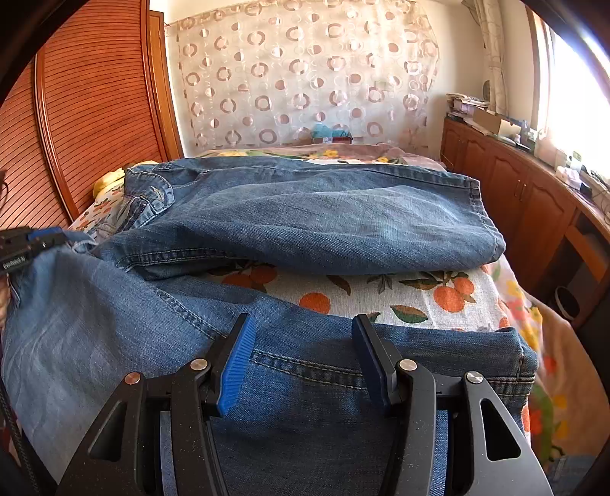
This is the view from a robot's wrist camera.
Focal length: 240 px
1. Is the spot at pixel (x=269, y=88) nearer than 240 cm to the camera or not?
Yes.
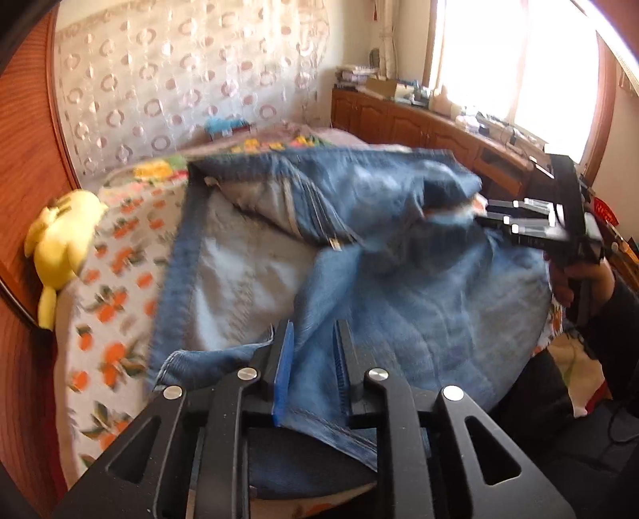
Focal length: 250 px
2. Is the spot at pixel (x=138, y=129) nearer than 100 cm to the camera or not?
No.
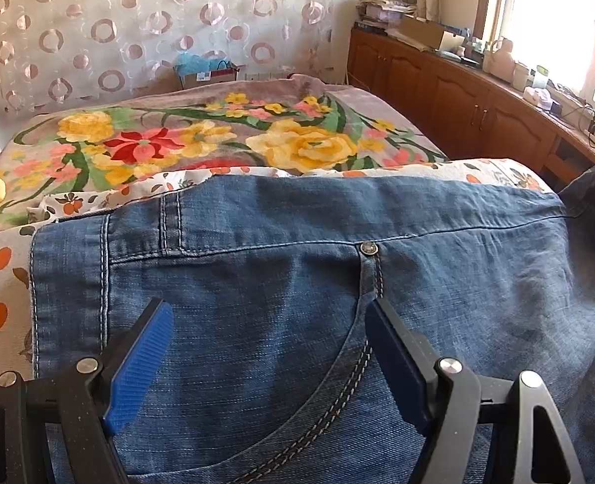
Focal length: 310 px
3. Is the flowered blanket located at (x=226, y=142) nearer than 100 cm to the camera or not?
Yes.
